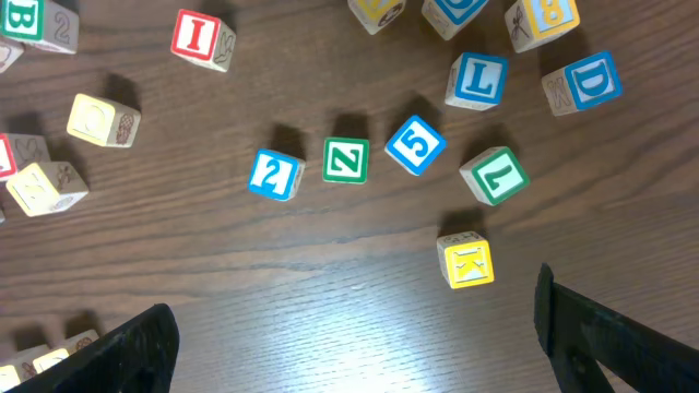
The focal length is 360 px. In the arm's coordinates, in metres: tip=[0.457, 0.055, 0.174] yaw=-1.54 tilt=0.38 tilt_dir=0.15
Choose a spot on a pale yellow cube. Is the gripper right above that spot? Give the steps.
Pale yellow cube: at (103, 121)
Where the gripper would land: (358, 228)
Error right in the image ~ -0.179 m
Error up in the image ~ 0.079 m
Image right, in the arm's axes = (cos(yaw), sin(yaw)) = (cos(-1.54), sin(-1.54)) = (0.031, -1.000)
Image up, in the arm's axes = (-sin(yaw), cos(yaw)) = (1.000, 0.031)
Move = error right * image right + error up * image up = -0.179 * (0.031, -1.000) + 0.079 * (1.000, 0.031) = (0.073, 0.181) m
New position = tip + move = (0.457, 0.055) + (0.073, 0.181) = (0.530, 0.236) m
Length of the move = sqrt(0.073**2 + 0.181**2) = 0.195 m
Lined up (within 0.02 m)? 0.195 >= 0.02, so no
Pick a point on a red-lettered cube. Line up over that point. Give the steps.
Red-lettered cube: at (202, 38)
Where the gripper would land: (358, 228)
Error right in the image ~ -0.105 m
Error up in the image ~ 0.133 m
Image right, in the arm's axes = (cos(yaw), sin(yaw)) = (cos(-1.54), sin(-1.54)) = (0.031, -1.000)
Image up, in the arm's axes = (-sin(yaw), cos(yaw)) = (1.000, 0.031)
Move = error right * image right + error up * image up = -0.105 * (0.031, -1.000) + 0.133 * (1.000, 0.031) = (0.130, 0.109) m
New position = tip + move = (0.457, 0.055) + (0.130, 0.109) = (0.587, 0.164) m
Length of the move = sqrt(0.130**2 + 0.109**2) = 0.170 m
Lined up already (within 0.02 m)? 0.170 >= 0.02, so no
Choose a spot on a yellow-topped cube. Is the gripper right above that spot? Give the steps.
Yellow-topped cube: at (462, 247)
Where the gripper would land: (358, 228)
Error right in the image ~ 0.072 m
Error up in the image ~ -0.007 m
Image right, in the arm's axes = (cos(yaw), sin(yaw)) = (cos(-1.54), sin(-1.54)) = (0.031, -1.000)
Image up, in the arm's axes = (-sin(yaw), cos(yaw)) = (1.000, 0.031)
Move = error right * image right + error up * image up = 0.072 * (0.031, -1.000) + (-0.007) * (1.000, 0.031) = (-0.005, -0.072) m
New position = tip + move = (0.457, 0.055) + (-0.005, -0.072) = (0.452, -0.017) m
Length of the move = sqrt((-0.005)**2 + (-0.072)**2) = 0.072 m
Lined up (within 0.02 m)? 0.072 >= 0.02, so no
